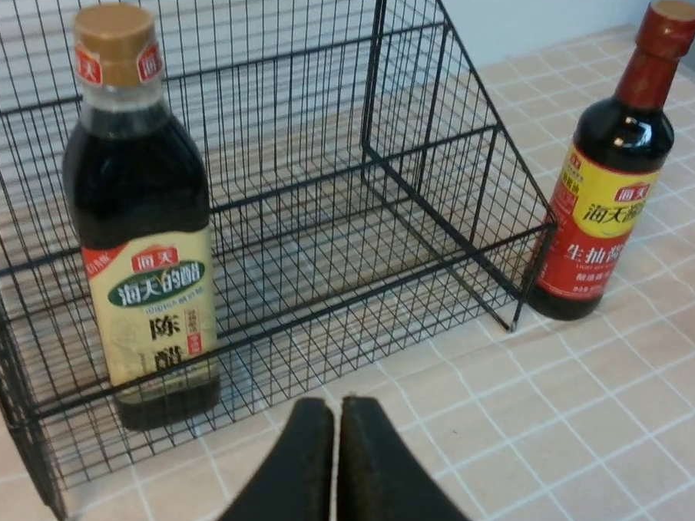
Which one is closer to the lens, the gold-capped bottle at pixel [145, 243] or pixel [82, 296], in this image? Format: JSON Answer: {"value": "gold-capped bottle at pixel [145, 243]"}
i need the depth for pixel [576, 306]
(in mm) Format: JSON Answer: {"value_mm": 558}
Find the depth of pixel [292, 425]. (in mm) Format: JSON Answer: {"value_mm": 101}
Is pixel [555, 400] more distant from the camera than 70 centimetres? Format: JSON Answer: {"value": false}
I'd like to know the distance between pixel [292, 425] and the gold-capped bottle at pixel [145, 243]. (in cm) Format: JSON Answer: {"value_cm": 25.0}
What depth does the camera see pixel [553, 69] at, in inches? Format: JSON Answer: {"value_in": 35.6}
